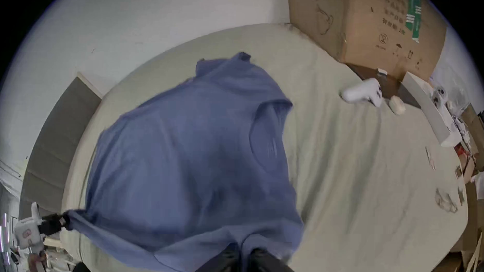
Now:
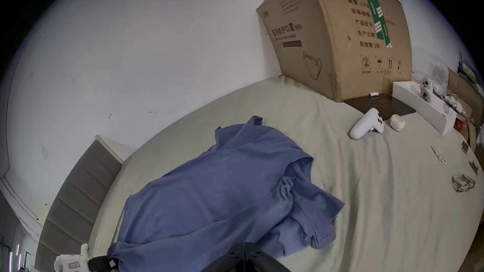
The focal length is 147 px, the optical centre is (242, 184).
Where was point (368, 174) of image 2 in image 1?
[349, 137]
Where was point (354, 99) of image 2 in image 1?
[358, 66]
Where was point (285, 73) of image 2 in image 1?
[293, 21]
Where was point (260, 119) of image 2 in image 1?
[248, 57]
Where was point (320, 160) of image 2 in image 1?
[300, 108]
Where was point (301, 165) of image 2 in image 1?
[277, 109]
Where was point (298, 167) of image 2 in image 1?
[273, 109]
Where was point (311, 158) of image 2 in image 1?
[290, 104]
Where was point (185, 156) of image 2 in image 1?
[161, 87]
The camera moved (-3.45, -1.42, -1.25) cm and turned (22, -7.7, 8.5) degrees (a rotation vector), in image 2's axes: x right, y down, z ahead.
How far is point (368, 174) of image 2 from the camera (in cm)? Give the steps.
In image 1: (349, 137)
Lens distortion: too large to triangulate
Depth ≈ 21.7 cm
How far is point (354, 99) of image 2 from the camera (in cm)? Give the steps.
In image 1: (358, 66)
Lens distortion: too large to triangulate
Depth ≈ 36.9 cm
